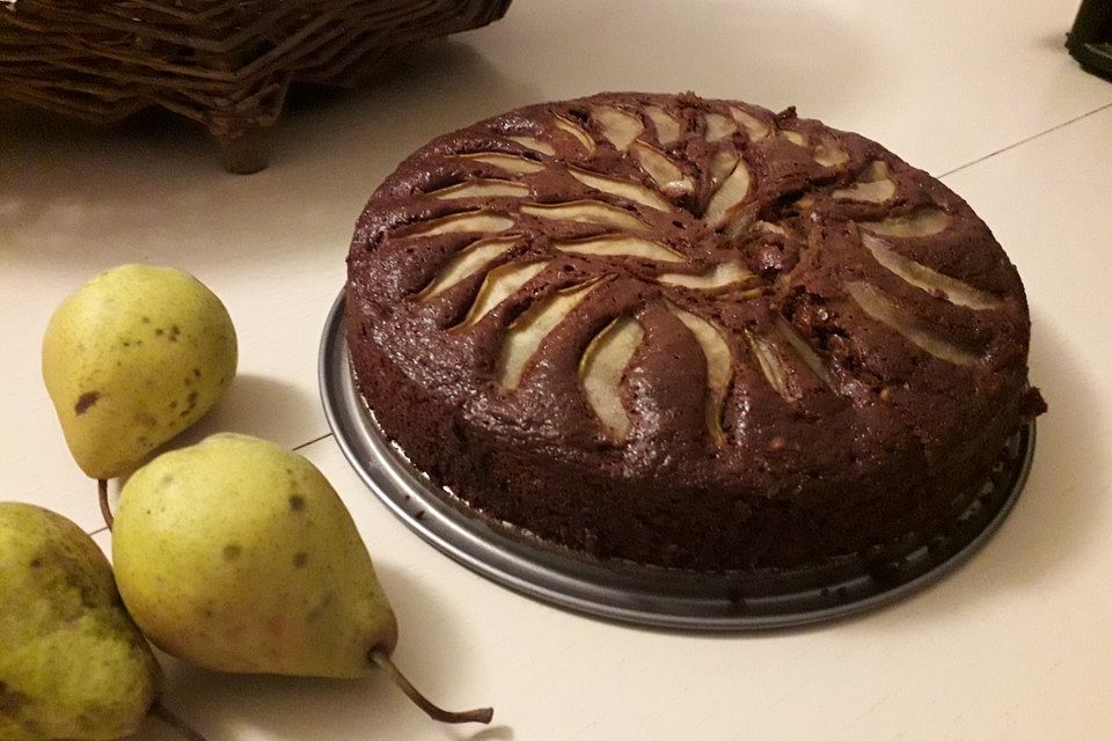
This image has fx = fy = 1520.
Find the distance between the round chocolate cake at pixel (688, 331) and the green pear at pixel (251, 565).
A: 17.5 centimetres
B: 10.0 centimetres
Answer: A
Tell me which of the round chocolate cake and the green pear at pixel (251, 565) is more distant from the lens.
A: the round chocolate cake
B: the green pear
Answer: A
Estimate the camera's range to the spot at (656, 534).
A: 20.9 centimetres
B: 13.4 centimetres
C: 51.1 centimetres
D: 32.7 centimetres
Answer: C
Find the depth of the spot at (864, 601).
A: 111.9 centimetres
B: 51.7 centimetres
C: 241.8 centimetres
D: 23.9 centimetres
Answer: B
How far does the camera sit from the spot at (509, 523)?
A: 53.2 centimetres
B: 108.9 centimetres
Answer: A
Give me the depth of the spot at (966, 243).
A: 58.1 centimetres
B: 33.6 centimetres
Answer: A
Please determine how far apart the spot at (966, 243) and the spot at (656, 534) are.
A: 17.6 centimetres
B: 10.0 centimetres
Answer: A
